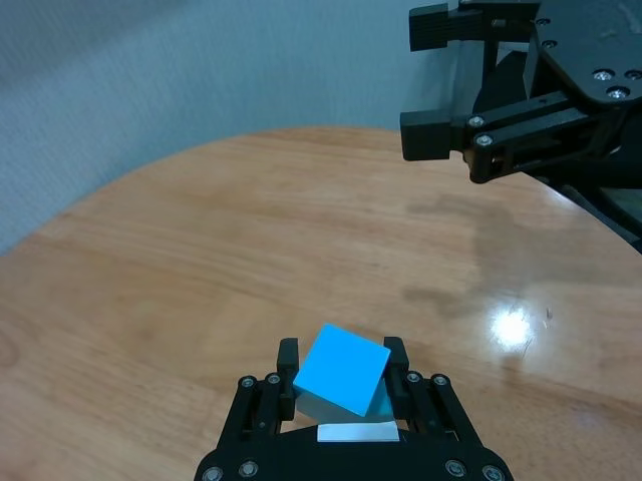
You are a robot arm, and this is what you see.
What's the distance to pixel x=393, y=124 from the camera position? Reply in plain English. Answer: From the viewpoint of this photo, pixel x=393, y=124 is 99.2 centimetres away.
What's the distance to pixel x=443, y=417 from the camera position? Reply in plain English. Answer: From the viewpoint of this photo, pixel x=443, y=417 is 12.8 centimetres away.
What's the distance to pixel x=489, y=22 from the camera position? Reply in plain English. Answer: From the viewpoint of this photo, pixel x=489, y=22 is 18.2 centimetres away.
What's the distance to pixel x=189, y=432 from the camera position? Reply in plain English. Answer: From the viewpoint of this photo, pixel x=189, y=432 is 24.9 centimetres away.
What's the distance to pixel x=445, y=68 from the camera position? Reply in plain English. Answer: From the viewpoint of this photo, pixel x=445, y=68 is 113.3 centimetres away.
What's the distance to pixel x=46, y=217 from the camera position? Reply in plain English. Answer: From the viewpoint of this photo, pixel x=46, y=217 is 40.1 centimetres away.
